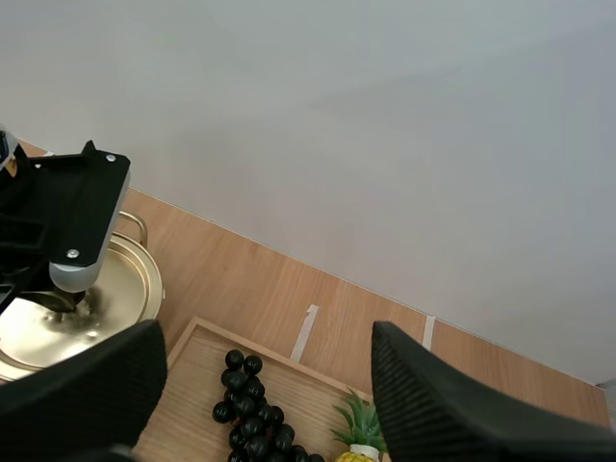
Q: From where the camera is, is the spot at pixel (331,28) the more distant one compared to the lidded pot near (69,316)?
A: No.
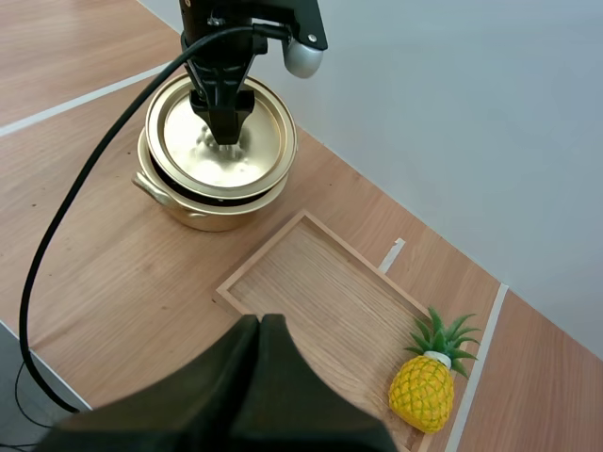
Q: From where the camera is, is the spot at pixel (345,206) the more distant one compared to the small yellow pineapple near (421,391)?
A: Yes.
